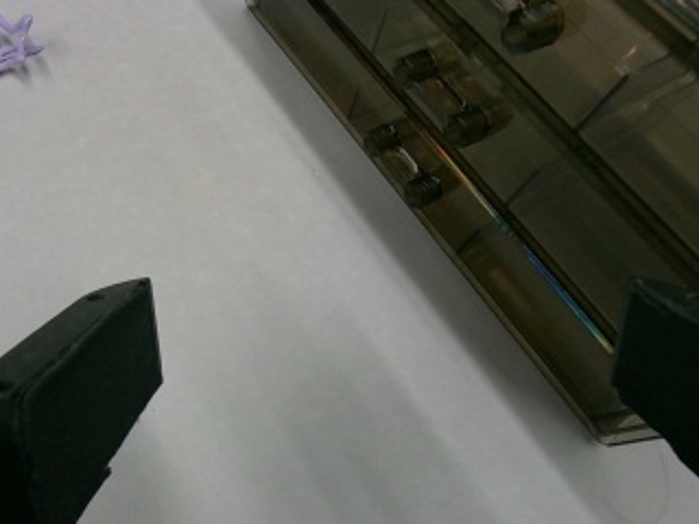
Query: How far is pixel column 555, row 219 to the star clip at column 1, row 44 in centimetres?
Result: 21.2
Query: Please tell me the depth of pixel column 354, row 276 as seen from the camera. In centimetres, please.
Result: 16.9
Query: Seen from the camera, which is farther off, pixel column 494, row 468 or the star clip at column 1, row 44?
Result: star clip at column 1, row 44
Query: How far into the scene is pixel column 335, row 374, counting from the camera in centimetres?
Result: 15.2
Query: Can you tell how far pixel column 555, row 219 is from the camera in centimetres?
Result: 13.8
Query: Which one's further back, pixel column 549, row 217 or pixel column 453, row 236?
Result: pixel column 453, row 236
